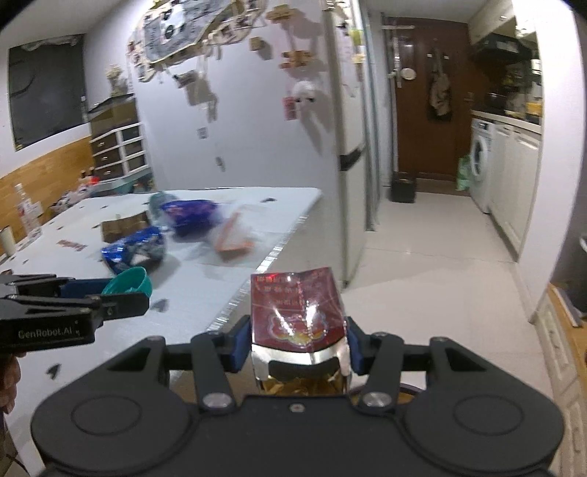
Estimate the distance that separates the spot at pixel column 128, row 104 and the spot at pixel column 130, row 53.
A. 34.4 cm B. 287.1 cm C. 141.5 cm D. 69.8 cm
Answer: A. 34.4 cm
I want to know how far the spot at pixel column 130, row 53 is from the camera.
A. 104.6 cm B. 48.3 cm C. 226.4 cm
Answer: A. 104.6 cm
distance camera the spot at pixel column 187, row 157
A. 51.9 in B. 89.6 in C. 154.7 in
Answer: A. 51.9 in
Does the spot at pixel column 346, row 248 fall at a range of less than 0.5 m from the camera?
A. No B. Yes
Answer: A. No
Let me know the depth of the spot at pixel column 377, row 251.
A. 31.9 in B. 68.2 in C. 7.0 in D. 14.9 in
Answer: B. 68.2 in
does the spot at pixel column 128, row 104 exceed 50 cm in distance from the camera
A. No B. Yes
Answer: B. Yes
